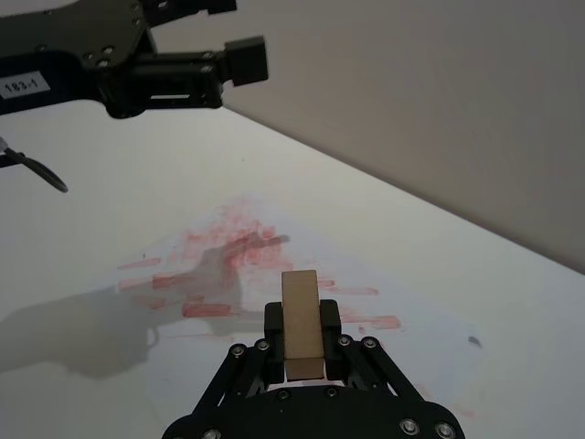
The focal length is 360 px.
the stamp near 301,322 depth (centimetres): 16
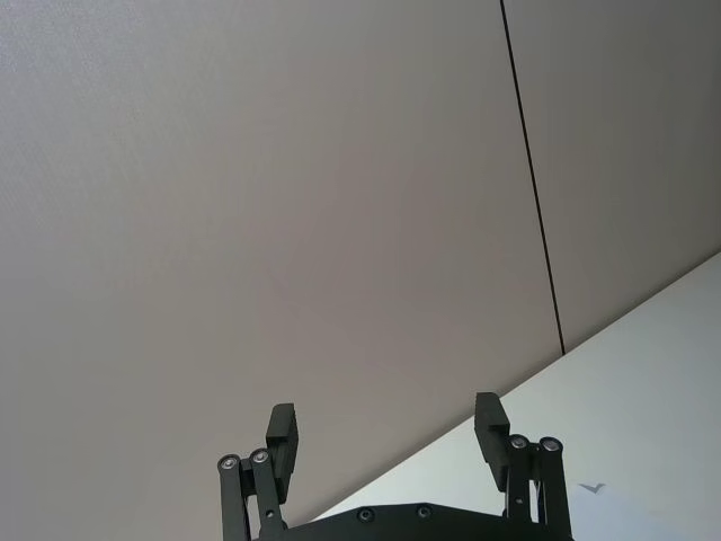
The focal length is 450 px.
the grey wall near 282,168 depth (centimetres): 34
